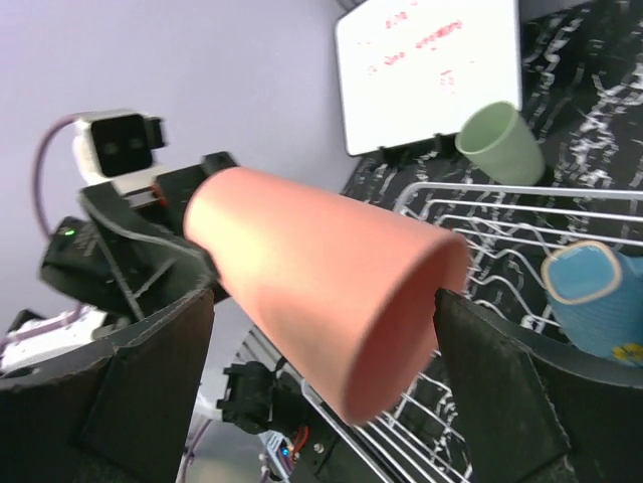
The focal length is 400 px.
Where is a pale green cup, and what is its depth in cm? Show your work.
Pixel: (485, 133)
Opposite edges: (472, 115), (538, 180)
Size in the image = sqrt((538 - 472)^2 + (180 - 115)^2) = 93 px
Real size: about 12.0 cm
Depth = focal length * real size / size in the image = 400 * 12.0 / 93 = 51.6 cm
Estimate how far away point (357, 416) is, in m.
0.144
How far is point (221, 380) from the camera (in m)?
0.558
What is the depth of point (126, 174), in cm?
28.9
